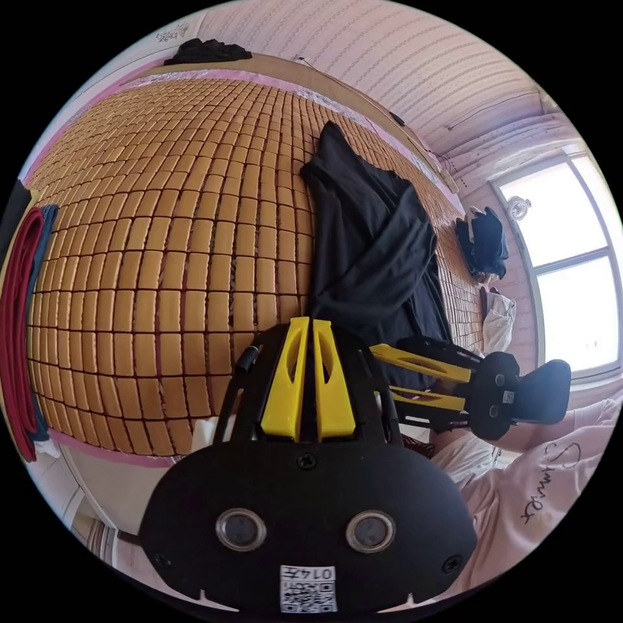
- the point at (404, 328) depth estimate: 29.2 centimeters
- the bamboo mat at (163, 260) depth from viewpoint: 13.9 centimeters
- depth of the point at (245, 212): 18.6 centimeters
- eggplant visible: no
